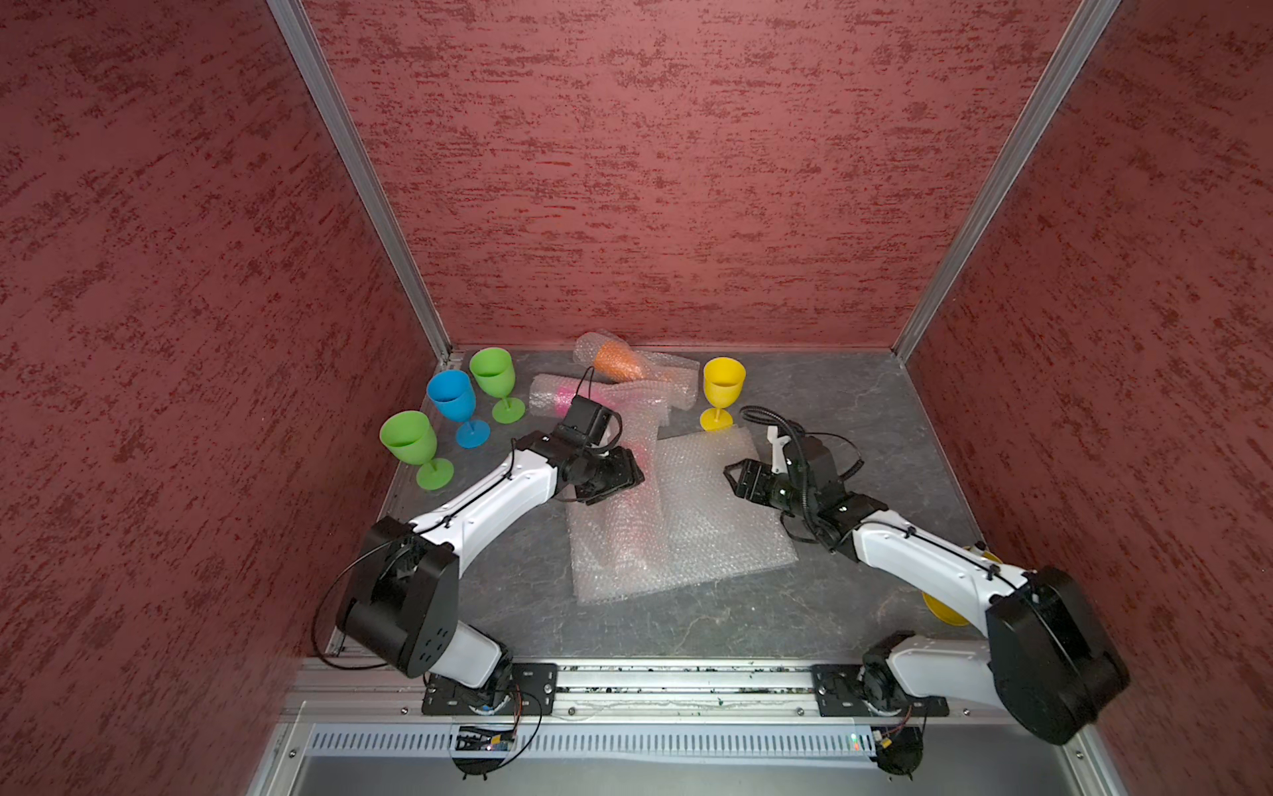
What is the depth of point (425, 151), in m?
0.882
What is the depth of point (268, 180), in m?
0.702
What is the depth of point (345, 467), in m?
0.882
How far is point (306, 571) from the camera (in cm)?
78.8
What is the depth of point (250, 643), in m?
0.675
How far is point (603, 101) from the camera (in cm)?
80.8
